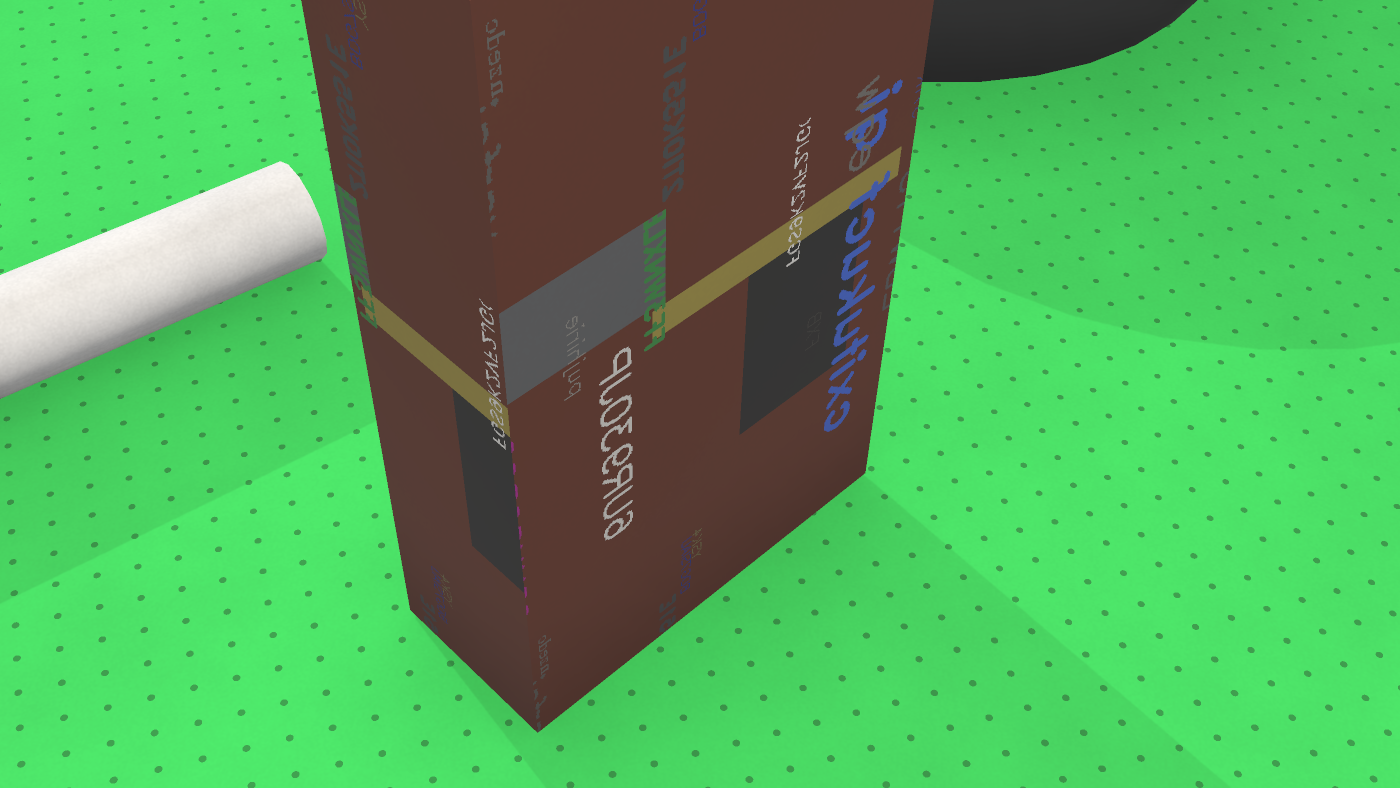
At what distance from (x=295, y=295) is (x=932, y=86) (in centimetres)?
18.2

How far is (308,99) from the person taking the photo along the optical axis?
46.2 cm

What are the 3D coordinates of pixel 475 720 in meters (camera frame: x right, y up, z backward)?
(-0.044, -0.063, -0.335)

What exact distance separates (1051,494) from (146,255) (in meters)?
0.208

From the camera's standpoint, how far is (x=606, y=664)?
0.337 m

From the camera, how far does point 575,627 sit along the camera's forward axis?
319mm

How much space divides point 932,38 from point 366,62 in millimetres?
240

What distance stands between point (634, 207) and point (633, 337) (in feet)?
0.090

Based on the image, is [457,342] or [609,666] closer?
[457,342]

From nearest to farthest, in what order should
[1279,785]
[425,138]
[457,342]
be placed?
[425,138], [457,342], [1279,785]

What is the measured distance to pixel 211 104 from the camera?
18.11 inches

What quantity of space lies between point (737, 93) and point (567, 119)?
0.036 meters

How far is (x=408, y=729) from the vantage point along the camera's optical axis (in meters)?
0.333

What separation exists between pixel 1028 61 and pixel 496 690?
0.768ft

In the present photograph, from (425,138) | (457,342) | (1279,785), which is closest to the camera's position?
(425,138)

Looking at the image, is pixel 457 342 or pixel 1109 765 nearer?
pixel 457 342

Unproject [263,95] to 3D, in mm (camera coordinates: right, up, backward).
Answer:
(-117, 80, -463)

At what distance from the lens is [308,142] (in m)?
0.450

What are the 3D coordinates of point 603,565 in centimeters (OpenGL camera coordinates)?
(-1.8, -3.1, -31.3)

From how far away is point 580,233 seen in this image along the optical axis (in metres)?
0.251

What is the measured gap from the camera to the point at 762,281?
29.8 cm

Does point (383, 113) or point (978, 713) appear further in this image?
point (978, 713)

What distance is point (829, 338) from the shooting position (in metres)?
0.328
